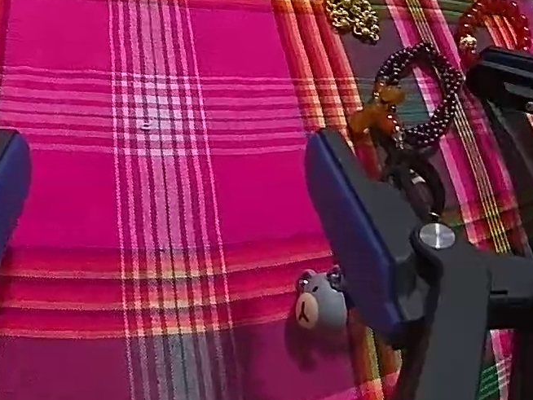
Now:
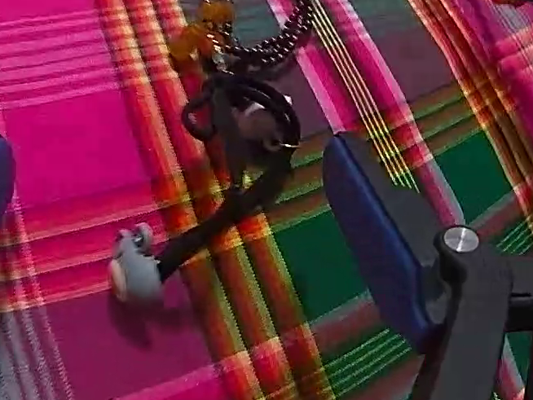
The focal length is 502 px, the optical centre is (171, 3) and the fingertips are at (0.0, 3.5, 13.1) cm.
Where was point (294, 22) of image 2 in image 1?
[442, 111]
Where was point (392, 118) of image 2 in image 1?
[502, 202]
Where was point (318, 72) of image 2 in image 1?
[453, 156]
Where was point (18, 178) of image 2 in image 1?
[220, 217]
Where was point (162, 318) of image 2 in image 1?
[325, 347]
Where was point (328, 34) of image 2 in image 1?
[463, 125]
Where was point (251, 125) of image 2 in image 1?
[415, 196]
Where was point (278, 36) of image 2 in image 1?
[429, 122]
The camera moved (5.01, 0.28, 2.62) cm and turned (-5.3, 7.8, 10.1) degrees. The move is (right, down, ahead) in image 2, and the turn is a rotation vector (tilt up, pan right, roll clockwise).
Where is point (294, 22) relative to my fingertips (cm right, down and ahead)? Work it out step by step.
Same point in image 1: (442, 111)
Lens distortion: too large to triangulate
Depth: about 18.8 cm
Right of the camera = (x - centre x) * depth / focal length = (294 - 171) * 18.8 / 502 = 4.6 cm
Down from the camera = (y - centre y) * depth / focal length = (22 - 3) * 18.8 / 502 = 0.7 cm
From the fingertips = (right, down, depth) - fingertips = (4.6, 0.7, 18.8) - (0.0, 3.5, 13.1) = (4.6, -2.8, 5.7) cm
Between the fingers? no
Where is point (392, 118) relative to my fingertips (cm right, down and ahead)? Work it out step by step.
Same point in image 1: (502, 202)
Lens distortion: too large to triangulate
Depth: about 17.5 cm
Right of the camera: about 8.4 cm
Down from the camera: about 4.4 cm
From the fingertips = (right, down, depth) - fingertips = (8.4, 4.4, 17.5) - (0.0, 3.5, 13.1) = (8.4, 0.9, 4.4) cm
Between the fingers? no
